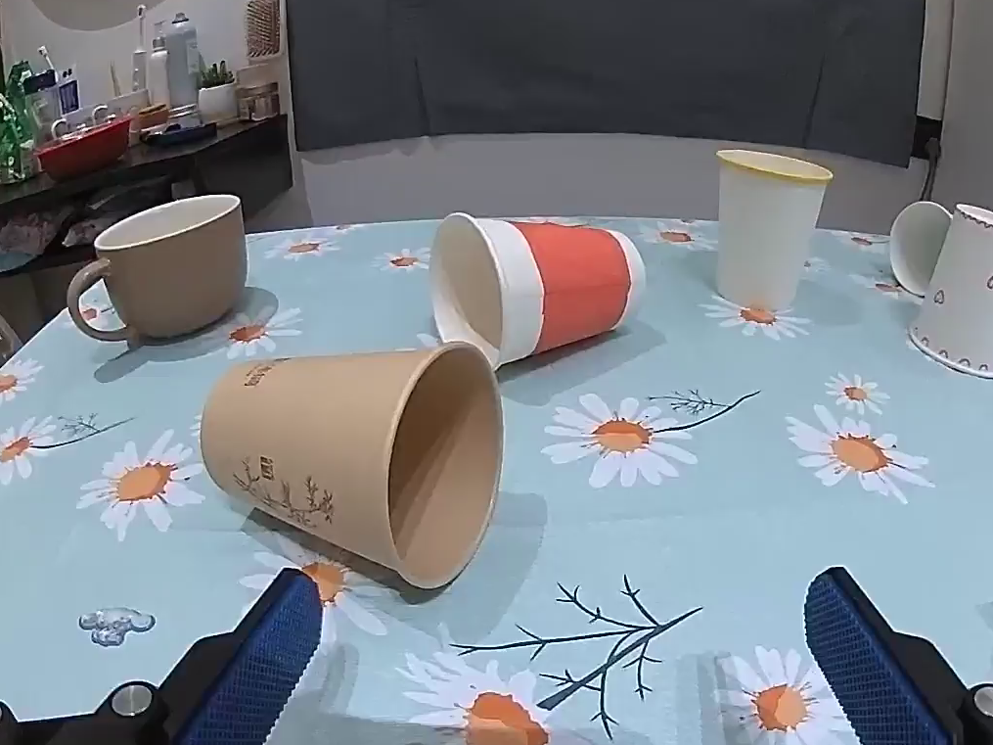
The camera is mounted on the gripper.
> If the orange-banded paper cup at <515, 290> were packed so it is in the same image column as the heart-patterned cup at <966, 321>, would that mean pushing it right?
yes
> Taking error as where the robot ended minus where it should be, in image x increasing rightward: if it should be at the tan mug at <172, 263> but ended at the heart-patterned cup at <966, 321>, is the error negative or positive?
positive
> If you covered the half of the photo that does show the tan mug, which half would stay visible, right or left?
right
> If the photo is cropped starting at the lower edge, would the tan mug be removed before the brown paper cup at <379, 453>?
no
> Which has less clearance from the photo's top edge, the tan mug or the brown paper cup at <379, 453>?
the tan mug
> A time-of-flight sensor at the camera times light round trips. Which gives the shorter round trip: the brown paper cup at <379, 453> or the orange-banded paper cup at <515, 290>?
the brown paper cup
